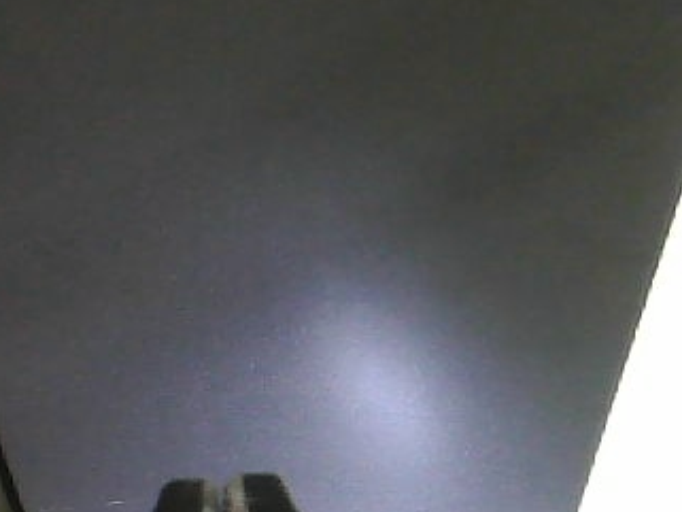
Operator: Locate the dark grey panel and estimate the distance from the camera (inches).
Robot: (287, 196), 21 inches
